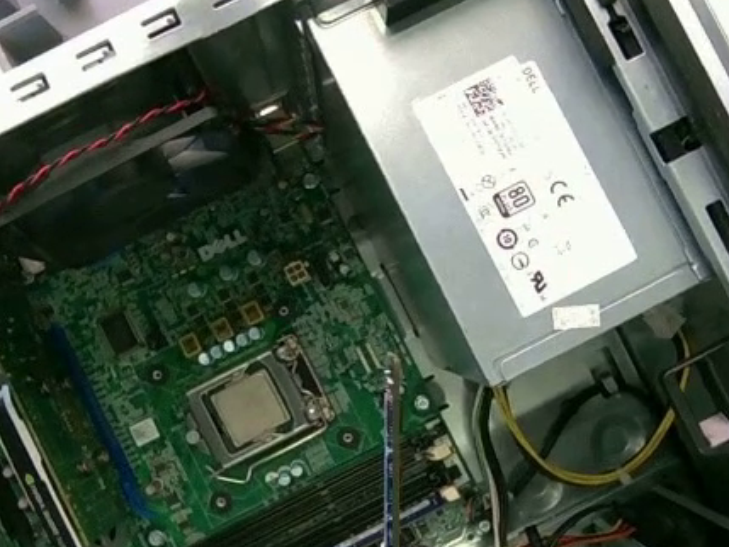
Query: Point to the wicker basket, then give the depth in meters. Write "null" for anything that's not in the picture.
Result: null
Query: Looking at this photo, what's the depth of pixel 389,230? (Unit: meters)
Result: 0.27
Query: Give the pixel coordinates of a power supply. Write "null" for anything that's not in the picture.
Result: 524,192
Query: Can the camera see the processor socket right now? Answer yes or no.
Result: yes
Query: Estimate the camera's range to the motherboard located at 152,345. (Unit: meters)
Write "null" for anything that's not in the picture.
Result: 0.34
